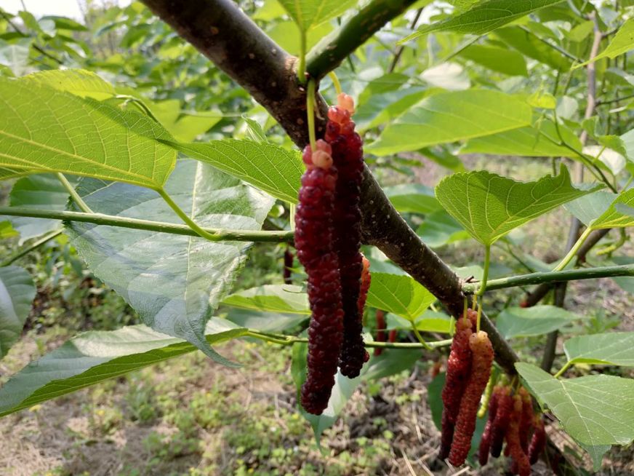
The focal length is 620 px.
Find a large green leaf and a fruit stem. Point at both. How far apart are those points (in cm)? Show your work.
Large green leaf: pixel (171, 259), depth ≈ 25.4 cm
Fruit stem: pixel (311, 114), depth ≈ 17.1 cm
Gap in the image plane ≈ 7.2 cm
Depth gap = 25.4 - 17.1 = 8.3 cm
Total distance = sqrt(gap in the image plane^2 + depth gap^2) = sqrt(7.2^2 + 8.3^2) = 11.0 cm
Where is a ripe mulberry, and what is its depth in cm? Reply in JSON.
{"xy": [348, 228], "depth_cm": 18.5}
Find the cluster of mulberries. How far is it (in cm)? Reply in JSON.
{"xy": [332, 255], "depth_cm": 17.7}
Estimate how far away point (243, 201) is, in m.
0.27
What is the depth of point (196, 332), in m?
0.21
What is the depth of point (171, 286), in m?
0.23
